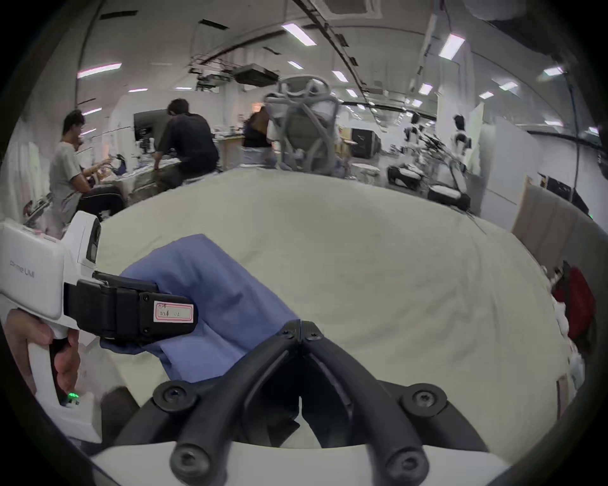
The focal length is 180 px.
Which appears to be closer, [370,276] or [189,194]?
[370,276]

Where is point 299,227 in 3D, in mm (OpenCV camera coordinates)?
(-12, -42, 474)

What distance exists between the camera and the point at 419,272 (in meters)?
0.335

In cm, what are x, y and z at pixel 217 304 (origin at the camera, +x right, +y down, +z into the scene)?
(-8.7, 6.1, 16.0)

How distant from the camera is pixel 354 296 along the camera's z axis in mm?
283

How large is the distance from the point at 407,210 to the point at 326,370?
74.4 cm

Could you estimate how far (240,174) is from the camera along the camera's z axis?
106.8cm

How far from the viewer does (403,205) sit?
69.4 cm

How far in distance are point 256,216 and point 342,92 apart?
7690 millimetres

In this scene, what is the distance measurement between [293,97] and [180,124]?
3.184ft

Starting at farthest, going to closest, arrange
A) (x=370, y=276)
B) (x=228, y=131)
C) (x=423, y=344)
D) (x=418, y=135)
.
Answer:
(x=418, y=135), (x=228, y=131), (x=370, y=276), (x=423, y=344)

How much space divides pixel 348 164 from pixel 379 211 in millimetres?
1035

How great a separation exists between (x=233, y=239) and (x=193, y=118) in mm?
1525

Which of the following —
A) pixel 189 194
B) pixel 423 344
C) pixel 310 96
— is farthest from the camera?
pixel 310 96

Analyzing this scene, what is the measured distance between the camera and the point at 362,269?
341 mm

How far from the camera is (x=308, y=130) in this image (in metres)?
1.064

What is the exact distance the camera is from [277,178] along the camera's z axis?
94.8 centimetres

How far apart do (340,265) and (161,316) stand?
30.4 centimetres

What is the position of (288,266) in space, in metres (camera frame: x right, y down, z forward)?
(-0.030, 0.044, 0.341)

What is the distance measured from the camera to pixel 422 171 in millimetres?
3062

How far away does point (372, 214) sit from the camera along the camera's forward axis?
58.5 centimetres

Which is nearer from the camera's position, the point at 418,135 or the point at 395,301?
the point at 395,301

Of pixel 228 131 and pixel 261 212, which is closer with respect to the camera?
pixel 261 212
